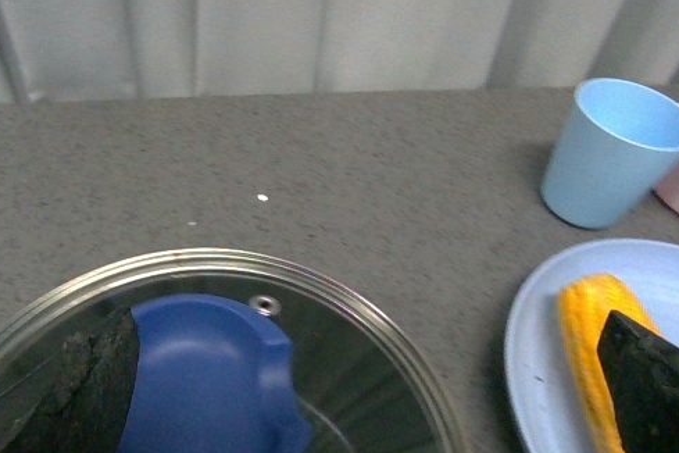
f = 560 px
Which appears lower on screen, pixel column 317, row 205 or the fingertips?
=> the fingertips
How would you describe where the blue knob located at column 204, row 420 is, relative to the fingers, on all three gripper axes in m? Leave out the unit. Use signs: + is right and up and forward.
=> (-0.037, -0.040, +0.014)
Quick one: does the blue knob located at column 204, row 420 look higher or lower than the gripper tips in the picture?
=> lower
